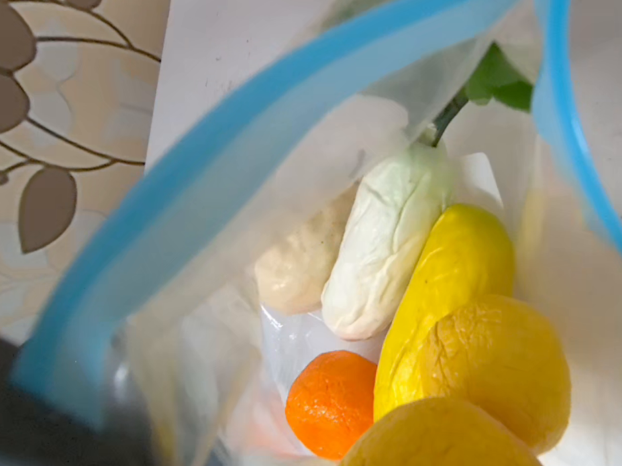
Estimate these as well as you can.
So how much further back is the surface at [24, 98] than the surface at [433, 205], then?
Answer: About 445 millimeters further away.
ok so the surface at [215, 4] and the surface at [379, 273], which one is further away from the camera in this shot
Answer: That's the surface at [215, 4].
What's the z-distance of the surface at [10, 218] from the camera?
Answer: Depth: 670 millimeters.
